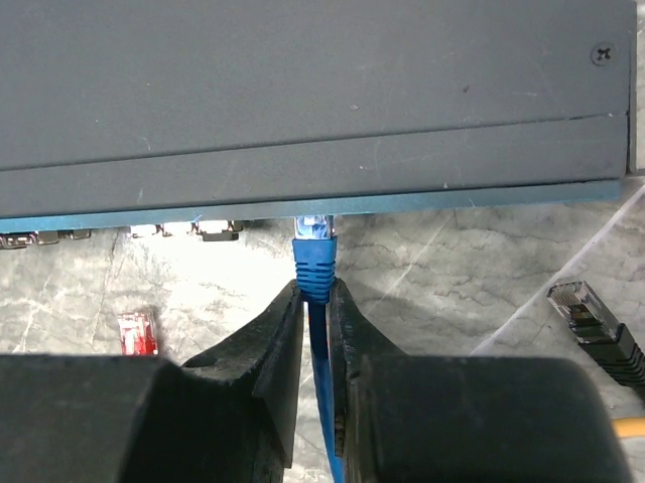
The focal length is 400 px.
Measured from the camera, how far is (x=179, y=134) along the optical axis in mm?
118

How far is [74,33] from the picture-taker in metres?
0.119

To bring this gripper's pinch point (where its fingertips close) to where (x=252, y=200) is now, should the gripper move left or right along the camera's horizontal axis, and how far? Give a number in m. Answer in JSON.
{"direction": "left", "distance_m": 0.017}

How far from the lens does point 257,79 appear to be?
0.112 meters

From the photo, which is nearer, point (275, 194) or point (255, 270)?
point (275, 194)

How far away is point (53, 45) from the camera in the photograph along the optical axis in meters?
0.120

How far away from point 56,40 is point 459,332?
0.167 m

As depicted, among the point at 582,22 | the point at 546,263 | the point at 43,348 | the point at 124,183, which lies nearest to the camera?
the point at 582,22

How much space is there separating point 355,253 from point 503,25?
88 millimetres

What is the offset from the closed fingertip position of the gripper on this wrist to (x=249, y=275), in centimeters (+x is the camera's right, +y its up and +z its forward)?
(-2.8, 0.4, 1.4)

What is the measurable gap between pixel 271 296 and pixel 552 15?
130 millimetres

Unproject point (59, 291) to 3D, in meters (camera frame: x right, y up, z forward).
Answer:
(-0.125, -0.024, 0.182)

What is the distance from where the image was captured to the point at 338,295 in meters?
0.123

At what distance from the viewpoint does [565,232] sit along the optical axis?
0.460ft

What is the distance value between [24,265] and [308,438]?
0.153m

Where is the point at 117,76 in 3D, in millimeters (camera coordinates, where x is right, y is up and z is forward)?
(-64, 49, 119)

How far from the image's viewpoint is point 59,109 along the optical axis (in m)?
0.123

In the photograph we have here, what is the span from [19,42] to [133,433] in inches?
5.64

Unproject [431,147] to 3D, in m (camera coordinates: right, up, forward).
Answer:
(0.027, 0.025, 0.106)

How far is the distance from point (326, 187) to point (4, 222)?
111mm

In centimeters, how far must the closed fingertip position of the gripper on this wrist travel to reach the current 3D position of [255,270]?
3.0

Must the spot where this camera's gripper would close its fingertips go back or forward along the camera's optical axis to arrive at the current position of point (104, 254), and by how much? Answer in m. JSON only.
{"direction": "forward", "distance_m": 0.026}

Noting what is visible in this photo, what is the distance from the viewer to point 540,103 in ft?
0.332

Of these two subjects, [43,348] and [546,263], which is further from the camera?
[43,348]

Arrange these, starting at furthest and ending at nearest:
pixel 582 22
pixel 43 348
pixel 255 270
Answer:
pixel 43 348 → pixel 255 270 → pixel 582 22

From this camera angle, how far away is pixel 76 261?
17.8cm

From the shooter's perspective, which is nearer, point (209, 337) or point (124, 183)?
point (124, 183)
